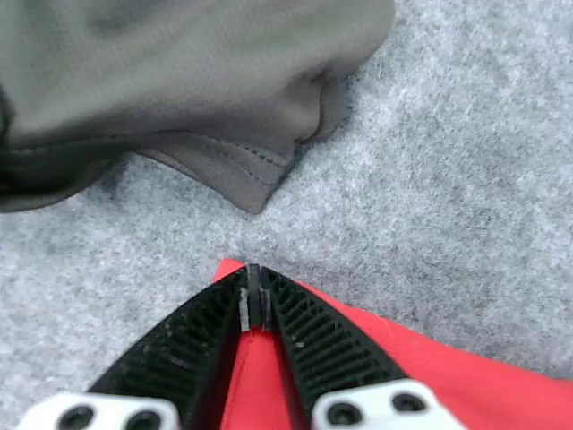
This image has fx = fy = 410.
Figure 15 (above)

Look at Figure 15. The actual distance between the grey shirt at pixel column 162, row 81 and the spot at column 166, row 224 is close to 2.1 inches.
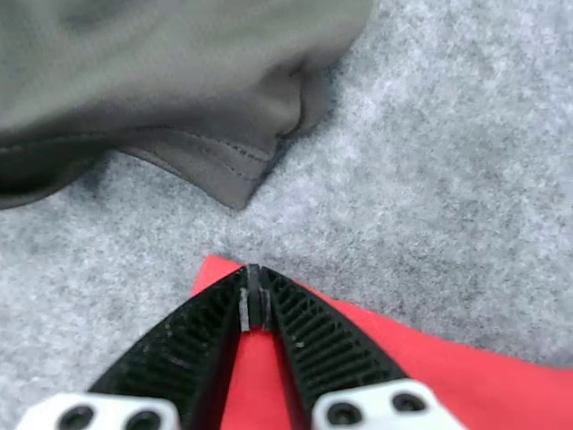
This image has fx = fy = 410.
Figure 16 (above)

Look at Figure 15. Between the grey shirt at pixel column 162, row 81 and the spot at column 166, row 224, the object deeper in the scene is the spot at column 166, row 224.
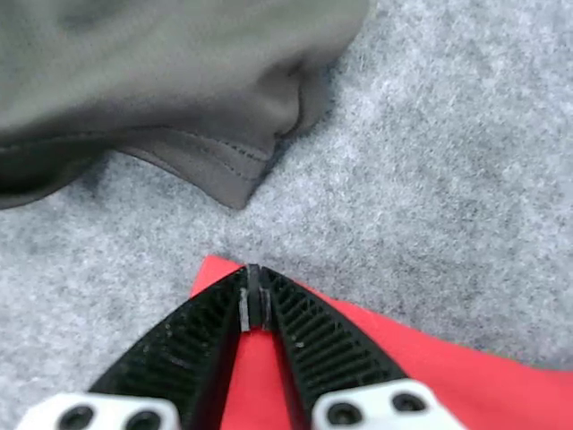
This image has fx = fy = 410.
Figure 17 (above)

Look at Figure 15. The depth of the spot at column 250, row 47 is 3.7 inches.
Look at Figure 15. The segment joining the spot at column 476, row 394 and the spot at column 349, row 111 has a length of 4.0 inches.
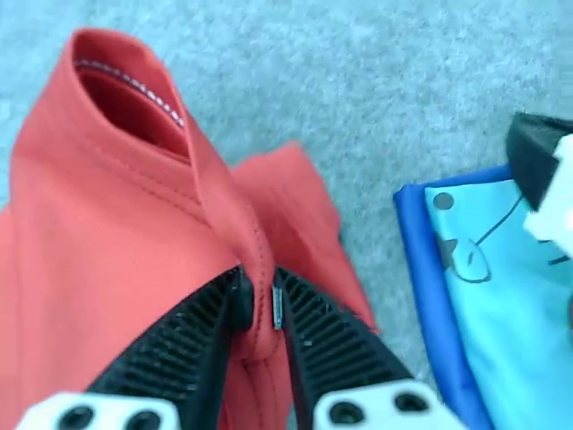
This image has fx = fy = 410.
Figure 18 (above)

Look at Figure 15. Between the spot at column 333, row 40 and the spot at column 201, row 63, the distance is 1.2 inches.
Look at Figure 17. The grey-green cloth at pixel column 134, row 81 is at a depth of 3.6 inches.
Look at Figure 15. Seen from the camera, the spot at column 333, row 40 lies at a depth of 3.8 inches.
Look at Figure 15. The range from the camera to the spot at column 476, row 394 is 5.1 inches.
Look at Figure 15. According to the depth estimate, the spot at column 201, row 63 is 3.6 inches from the camera.
